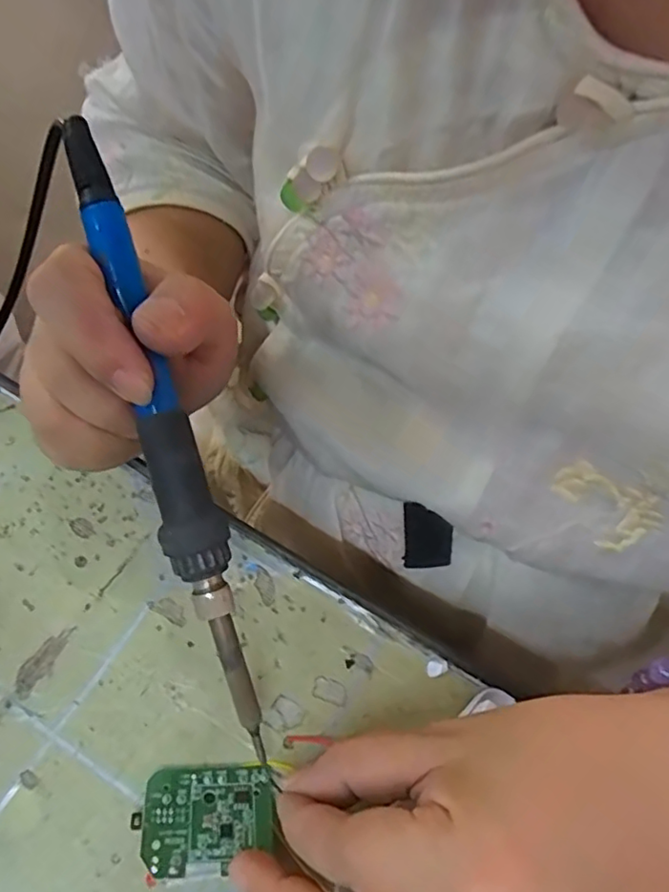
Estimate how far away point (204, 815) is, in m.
0.194
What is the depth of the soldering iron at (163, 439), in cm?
18.5
